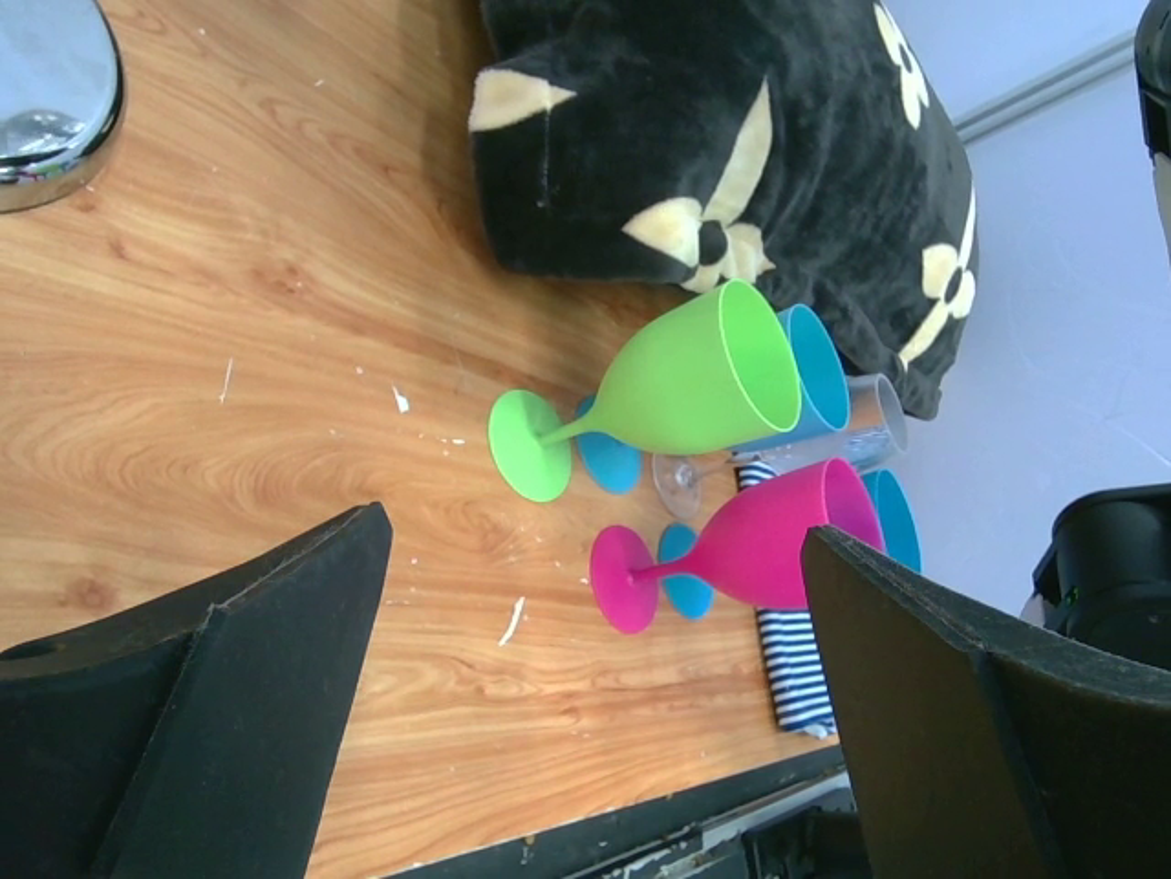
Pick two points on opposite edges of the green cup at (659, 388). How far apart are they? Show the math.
True size ≈ 18.5 cm
Endpoints: (490, 445), (789, 345)
Apparent size = √((789 − 490)² + (445 − 345)²) = 315 px
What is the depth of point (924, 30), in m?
0.774
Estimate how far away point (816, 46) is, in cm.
45.6
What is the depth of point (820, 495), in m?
0.381
